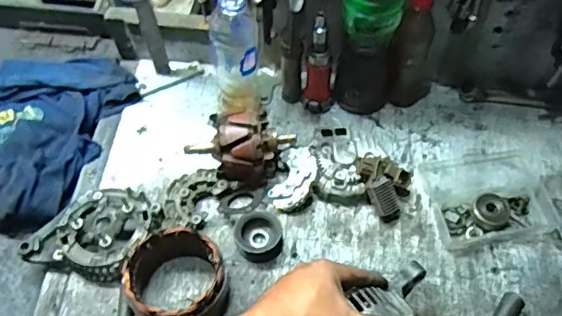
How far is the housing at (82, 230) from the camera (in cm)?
66.0
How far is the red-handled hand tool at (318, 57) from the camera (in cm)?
74.1
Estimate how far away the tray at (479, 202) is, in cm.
72.6
